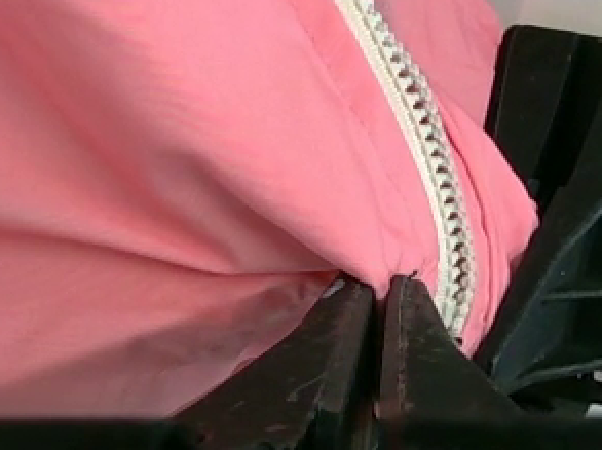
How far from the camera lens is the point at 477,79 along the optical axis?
0.66m

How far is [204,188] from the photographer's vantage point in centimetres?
13.5

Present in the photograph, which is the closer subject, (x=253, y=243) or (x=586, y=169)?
(x=253, y=243)

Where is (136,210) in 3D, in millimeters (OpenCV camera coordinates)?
(-28, -3, 143)

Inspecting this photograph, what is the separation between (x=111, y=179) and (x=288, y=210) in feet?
0.11

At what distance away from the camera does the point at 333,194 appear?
0.435ft

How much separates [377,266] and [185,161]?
0.04 meters

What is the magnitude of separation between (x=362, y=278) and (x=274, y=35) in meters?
0.04

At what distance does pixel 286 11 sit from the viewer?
0.14 m

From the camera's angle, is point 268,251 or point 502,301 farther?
point 502,301

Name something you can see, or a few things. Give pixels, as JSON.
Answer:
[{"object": "pinched fabric", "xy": [62, 75]}]

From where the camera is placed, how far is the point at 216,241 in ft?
0.47

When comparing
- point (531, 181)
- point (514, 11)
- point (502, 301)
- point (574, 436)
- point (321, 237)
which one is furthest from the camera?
point (514, 11)

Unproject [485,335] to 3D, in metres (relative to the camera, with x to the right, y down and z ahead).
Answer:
(0.045, 0.027, 0.191)

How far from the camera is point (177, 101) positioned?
0.13 meters

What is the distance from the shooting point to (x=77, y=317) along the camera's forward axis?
14.7 cm

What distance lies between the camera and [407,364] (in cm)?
9.7

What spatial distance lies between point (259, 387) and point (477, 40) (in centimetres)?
63.3
